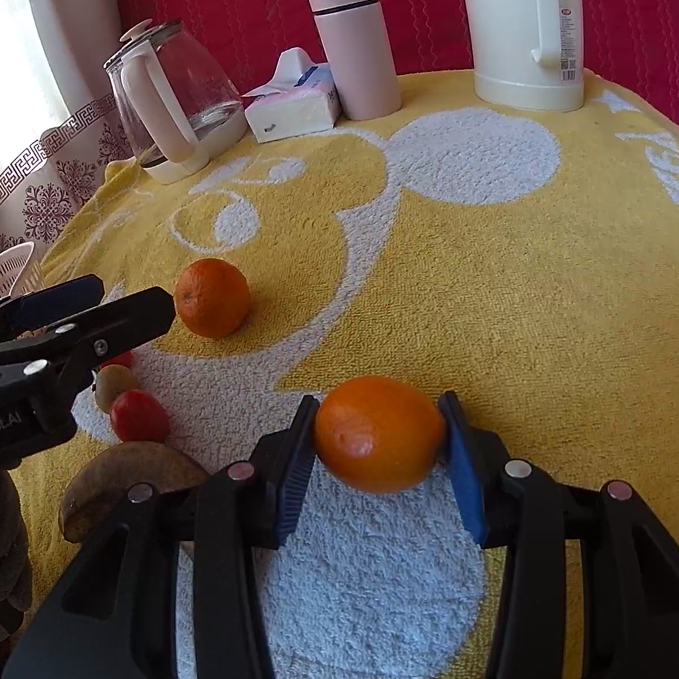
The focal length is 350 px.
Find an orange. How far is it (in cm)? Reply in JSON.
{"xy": [380, 432], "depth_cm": 9.2}
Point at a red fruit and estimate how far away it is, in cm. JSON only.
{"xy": [139, 417], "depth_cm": 12.3}
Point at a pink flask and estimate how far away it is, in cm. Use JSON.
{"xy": [374, 88], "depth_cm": 29.3}
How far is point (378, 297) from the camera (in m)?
0.162
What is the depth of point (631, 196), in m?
0.173
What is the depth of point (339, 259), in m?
0.185
